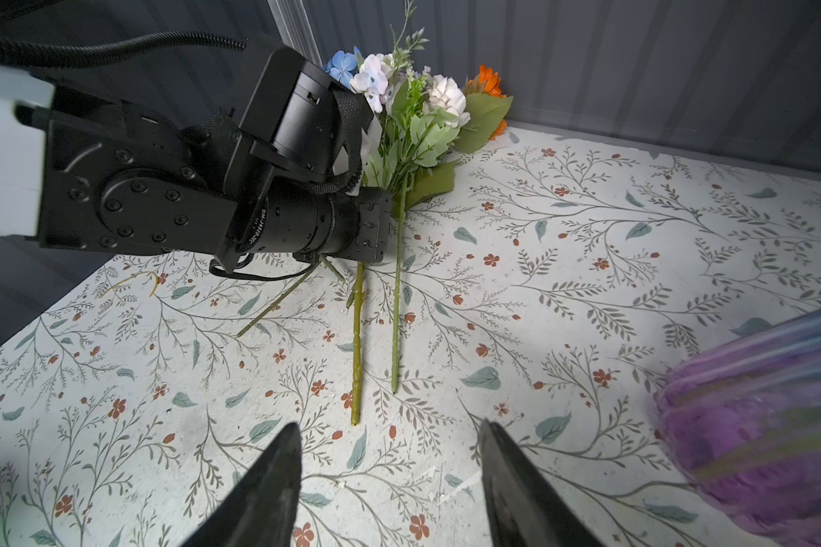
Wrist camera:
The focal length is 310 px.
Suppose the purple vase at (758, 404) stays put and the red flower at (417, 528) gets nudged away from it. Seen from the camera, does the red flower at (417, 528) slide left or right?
left
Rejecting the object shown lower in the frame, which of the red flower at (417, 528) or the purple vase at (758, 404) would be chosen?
the purple vase
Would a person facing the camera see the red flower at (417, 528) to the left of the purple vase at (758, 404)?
no
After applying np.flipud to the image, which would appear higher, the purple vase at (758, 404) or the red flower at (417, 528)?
the red flower
